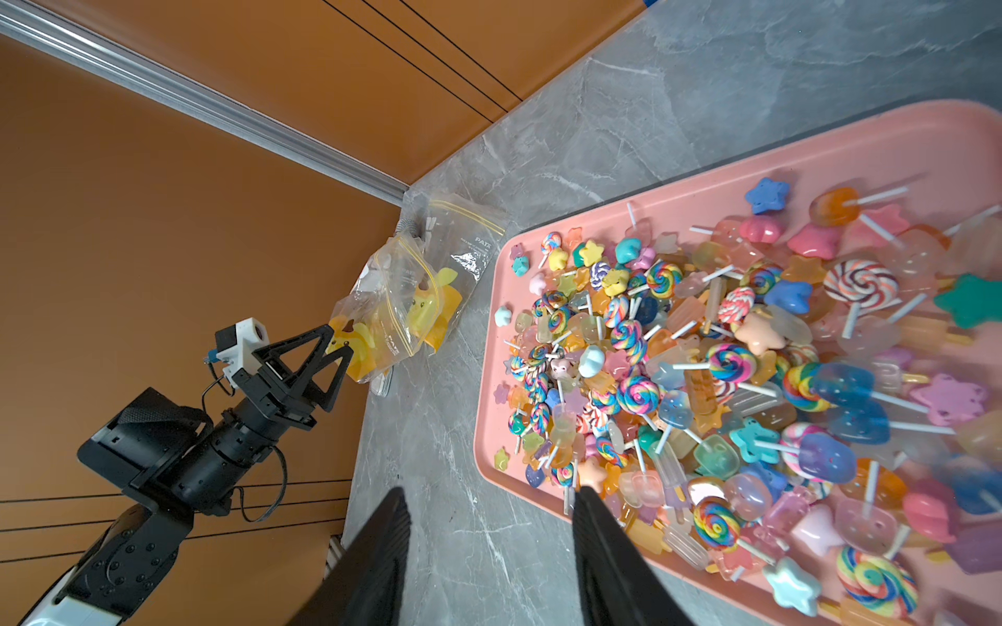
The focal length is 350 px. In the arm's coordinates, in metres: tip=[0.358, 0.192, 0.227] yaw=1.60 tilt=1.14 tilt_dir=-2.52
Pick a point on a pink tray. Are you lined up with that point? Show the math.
Pink tray: at (871, 151)
Where the gripper would land if lowered straight down: (737, 483)
Offset right in the picture: about 0.101 m
Offset up in the picture: about 0.171 m
Picture right, in the arm's axes = (cos(yaw), sin(yaw)) = (cos(1.60), sin(1.60)) = (-0.029, 1.000)
Picture up, in the arm's axes = (-sin(yaw), cos(yaw)) = (-1.000, -0.029)
Move = offset right * picture right + offset up * picture up = 0.101 * (-0.029, 1.000) + 0.171 * (-1.000, -0.029) = (-0.174, 0.096) m
New position = tip + move = (0.358, 0.192) + (-0.174, 0.096) = (0.184, 0.288) m
Distance to move = sqrt((-0.174)^2 + 0.096^2) = 0.199 m
Lined up (within 0.02 m)? 0.199 >= 0.02, so no
